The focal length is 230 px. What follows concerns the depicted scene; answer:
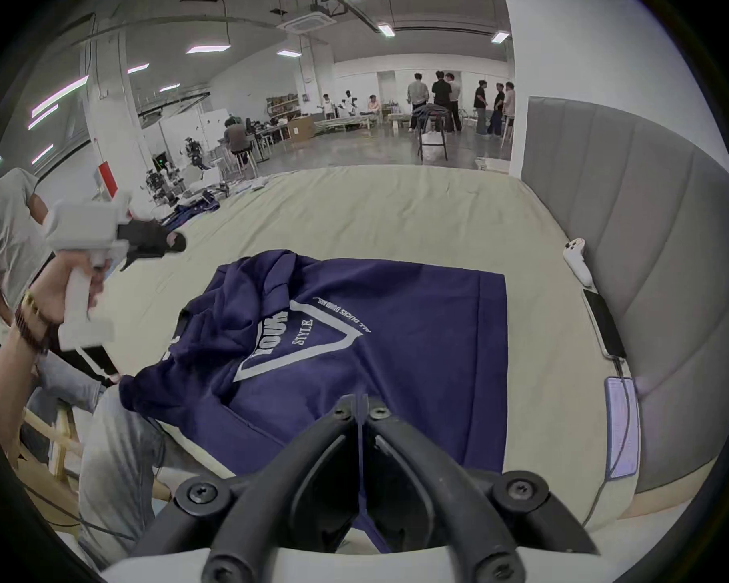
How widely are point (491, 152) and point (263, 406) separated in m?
4.64

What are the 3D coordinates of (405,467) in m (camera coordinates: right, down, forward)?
(0.013, 0.055, 0.056)

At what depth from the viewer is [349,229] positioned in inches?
21.02

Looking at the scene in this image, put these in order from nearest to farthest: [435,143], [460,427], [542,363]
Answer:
[460,427] < [542,363] < [435,143]

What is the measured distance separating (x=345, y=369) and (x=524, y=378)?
245mm

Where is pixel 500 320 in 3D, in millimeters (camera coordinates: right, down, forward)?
(208, 43, 307)

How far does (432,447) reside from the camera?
0.06 m

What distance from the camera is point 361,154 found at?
11.227 ft

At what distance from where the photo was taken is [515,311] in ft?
1.04

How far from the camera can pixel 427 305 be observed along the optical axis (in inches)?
13.50

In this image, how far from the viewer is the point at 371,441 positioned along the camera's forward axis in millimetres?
76

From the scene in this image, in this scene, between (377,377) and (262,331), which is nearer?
(377,377)

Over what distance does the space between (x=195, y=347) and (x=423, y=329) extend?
35.5cm

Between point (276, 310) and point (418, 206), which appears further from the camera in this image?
point (418, 206)

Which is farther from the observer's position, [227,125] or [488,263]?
[227,125]

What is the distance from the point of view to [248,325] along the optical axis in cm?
33.9

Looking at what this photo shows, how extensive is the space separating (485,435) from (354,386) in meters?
0.17

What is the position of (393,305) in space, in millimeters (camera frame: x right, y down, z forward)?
(44, 22, 348)

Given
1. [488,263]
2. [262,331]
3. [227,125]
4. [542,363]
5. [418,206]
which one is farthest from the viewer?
[227,125]

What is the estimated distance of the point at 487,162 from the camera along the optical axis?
8.293ft

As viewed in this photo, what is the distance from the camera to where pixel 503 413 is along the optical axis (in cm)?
21.5

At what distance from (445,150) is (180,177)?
4.28m

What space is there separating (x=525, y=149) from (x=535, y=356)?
900 millimetres
